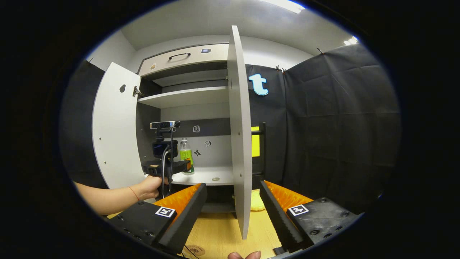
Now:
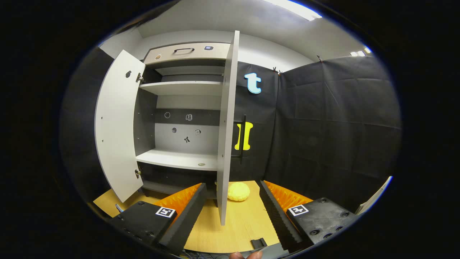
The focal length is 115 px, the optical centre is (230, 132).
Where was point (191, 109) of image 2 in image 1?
[197, 120]
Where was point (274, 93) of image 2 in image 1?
[282, 93]
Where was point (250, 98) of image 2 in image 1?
[258, 100]
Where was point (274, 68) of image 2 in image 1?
[277, 66]
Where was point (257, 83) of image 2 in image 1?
[263, 84]
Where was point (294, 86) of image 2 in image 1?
[301, 82]
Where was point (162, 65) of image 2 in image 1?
[160, 75]
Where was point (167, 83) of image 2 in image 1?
[168, 94]
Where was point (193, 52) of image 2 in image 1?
[190, 57]
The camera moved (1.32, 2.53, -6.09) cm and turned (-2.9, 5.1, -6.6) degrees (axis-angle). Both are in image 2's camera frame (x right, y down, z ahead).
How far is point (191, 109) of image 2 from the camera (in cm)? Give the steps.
Match in image 1: (197, 120)
Lens distortion: small
With the camera's turn undone = (197, 120) rotated by (2.9, -5.1, 6.6) degrees = (187, 109)
Parallax in x = 187 − 191 = -4 px, too small to triangulate
Depth by eye ≈ 79.1 cm
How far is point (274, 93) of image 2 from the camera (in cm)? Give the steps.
Match in image 1: (282, 93)
Lens distortion: too large to triangulate
Depth by eye ≈ 122.3 cm
